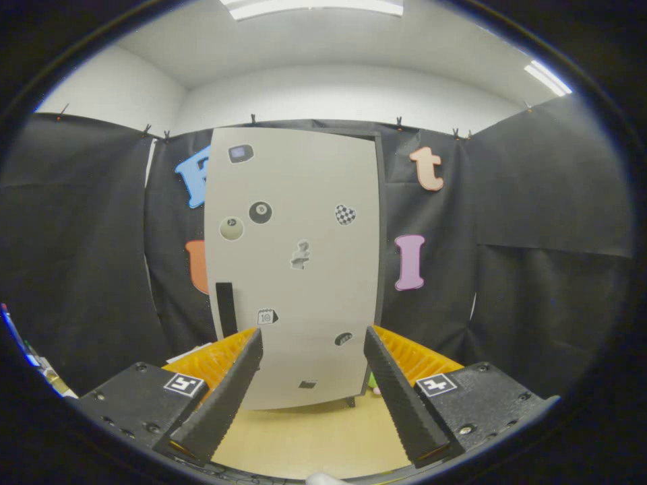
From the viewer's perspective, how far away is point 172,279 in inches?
37.44

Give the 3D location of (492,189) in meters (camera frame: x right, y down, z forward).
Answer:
(0.891, -0.327, 0.876)

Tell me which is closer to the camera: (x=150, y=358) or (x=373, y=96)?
(x=150, y=358)

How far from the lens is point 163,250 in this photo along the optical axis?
94.8 centimetres

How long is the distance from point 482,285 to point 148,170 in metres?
2.026

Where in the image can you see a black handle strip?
(226, 308)

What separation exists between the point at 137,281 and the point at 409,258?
142.5 centimetres

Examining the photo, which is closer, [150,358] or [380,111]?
[150,358]

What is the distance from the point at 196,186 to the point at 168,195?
0.201 m

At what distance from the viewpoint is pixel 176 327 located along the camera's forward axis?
949 mm

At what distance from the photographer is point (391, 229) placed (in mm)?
1046

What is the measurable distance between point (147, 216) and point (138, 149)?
18.81 inches

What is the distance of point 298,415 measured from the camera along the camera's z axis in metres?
0.500

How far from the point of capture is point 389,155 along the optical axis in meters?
1.039

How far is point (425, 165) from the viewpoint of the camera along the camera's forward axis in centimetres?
101.8

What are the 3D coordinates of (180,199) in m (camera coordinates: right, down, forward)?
(-0.756, -0.278, 0.987)

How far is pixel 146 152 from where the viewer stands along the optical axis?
0.876 m
